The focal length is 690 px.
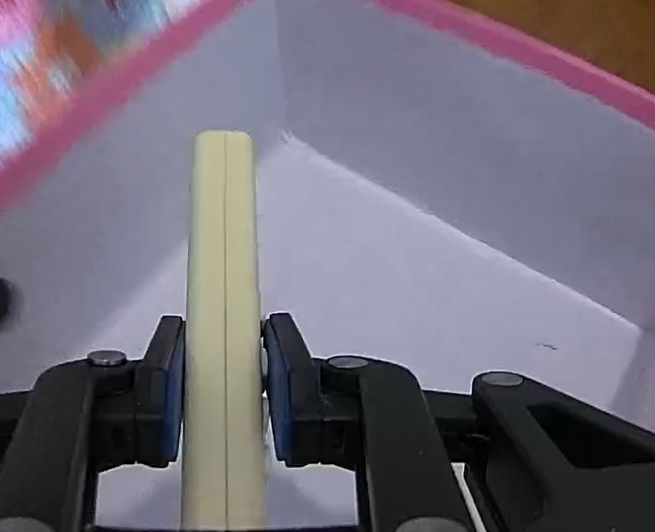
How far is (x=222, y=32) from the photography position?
0.244 metres

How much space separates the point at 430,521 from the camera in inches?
2.54

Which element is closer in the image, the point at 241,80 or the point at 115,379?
the point at 115,379

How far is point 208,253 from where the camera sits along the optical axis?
0.142m

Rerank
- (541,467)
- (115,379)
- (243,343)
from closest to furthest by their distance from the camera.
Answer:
(541,467), (115,379), (243,343)

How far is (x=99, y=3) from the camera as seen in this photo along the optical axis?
0.933 metres

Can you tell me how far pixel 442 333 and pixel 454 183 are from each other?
0.062 metres

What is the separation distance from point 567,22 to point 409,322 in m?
1.468

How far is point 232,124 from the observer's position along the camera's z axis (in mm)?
283

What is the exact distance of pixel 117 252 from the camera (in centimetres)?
25.9

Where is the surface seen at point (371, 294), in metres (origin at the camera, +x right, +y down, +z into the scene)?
(0.019, 0.012, 0.300)

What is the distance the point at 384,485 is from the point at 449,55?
20.2cm

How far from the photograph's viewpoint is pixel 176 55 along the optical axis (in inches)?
9.07

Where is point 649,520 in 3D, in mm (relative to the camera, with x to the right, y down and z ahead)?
(33, 26, 62)

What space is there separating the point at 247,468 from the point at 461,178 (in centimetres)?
19.5

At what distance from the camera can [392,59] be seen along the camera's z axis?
25.9 cm

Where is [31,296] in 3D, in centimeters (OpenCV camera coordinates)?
(-10.1, 1.2, 22.8)

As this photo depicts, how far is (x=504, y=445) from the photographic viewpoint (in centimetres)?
8.3

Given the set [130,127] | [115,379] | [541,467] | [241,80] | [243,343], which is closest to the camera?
[541,467]

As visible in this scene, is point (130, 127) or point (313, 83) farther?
point (313, 83)

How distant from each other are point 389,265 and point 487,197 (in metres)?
0.052

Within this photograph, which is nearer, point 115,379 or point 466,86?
point 115,379

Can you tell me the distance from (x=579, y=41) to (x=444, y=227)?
4.534ft
